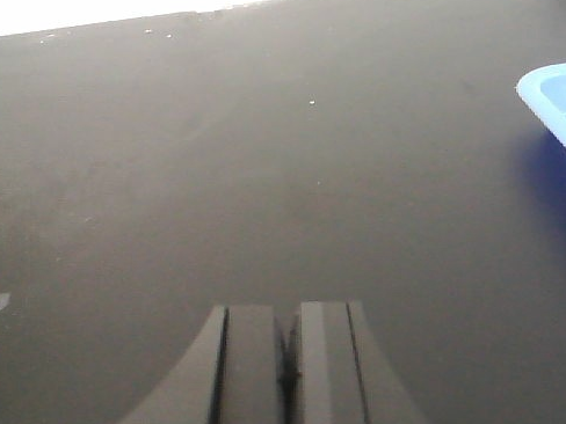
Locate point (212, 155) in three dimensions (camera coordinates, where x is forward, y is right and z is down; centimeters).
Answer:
(43.0, -5.3, -4.2)

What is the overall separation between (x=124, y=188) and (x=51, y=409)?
0.18 meters

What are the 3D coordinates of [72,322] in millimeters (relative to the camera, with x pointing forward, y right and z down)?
(309, -112, 59)

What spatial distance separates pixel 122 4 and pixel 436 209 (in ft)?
1.77

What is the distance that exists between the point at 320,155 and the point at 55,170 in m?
0.21

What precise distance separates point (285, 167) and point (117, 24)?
41.6 cm

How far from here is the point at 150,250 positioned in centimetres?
34.9

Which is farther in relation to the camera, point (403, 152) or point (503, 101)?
point (503, 101)

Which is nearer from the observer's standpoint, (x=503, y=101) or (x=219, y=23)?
(x=503, y=101)

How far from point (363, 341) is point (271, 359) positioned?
16mm

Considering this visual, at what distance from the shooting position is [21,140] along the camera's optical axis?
49.2 cm

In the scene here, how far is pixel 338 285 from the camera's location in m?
0.30

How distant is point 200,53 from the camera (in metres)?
0.60

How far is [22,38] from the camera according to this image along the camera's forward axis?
70.3cm

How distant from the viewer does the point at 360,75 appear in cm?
50.7

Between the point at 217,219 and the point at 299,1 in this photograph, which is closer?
the point at 217,219

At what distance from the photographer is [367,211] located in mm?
350

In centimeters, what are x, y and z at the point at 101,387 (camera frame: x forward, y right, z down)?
(27.2, -8.5, 8.2)

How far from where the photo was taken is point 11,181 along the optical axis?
1.440 feet

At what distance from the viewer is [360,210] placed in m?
0.35

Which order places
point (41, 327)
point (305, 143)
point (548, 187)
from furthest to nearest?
point (305, 143)
point (548, 187)
point (41, 327)

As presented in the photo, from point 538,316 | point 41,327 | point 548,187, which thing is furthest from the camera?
point 548,187

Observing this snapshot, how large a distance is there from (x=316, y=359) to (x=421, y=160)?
1.023ft
